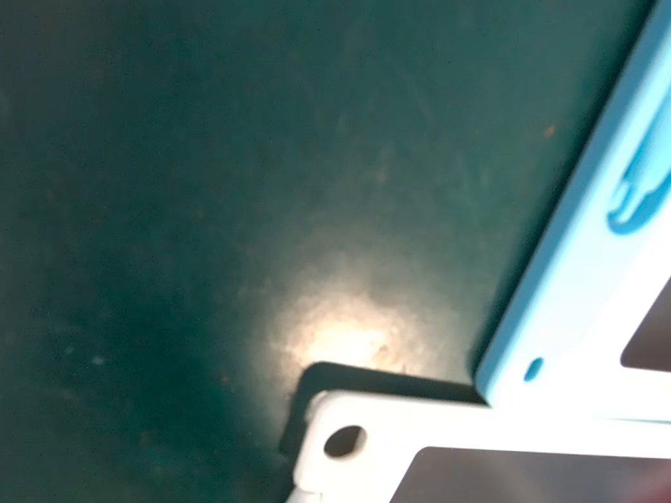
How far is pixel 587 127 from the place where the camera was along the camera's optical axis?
0.07 m

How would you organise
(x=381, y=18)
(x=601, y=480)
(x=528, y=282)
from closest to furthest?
(x=381, y=18) → (x=528, y=282) → (x=601, y=480)

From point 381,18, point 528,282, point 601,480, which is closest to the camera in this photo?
point 381,18

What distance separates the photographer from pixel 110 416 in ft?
0.21

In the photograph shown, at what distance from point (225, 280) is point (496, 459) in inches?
2.73

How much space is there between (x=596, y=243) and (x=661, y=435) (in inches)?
2.49

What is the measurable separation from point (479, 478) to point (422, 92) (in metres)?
0.07

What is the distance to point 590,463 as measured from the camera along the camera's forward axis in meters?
0.10

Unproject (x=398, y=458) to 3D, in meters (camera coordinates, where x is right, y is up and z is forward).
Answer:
(0.012, -0.038, 0.082)

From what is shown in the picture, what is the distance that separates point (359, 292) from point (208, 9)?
1.58 inches

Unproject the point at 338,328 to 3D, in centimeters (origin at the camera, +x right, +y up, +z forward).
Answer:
(0.0, -1.2, 6.9)

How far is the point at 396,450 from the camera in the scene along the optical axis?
0.265 ft

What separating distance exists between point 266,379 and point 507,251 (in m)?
0.04

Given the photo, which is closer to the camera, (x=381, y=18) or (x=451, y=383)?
(x=381, y=18)

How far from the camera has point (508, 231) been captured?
71 millimetres

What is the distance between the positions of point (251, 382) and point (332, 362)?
14mm

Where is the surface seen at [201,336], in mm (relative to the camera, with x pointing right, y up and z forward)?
(-20, -12, 62)

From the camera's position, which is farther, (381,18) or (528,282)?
(528,282)

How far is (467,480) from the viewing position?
91mm

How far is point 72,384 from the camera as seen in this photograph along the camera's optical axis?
0.06 m

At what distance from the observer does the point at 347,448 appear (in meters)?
0.08

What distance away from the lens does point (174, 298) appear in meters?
0.06

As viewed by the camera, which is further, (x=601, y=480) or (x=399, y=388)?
(x=601, y=480)
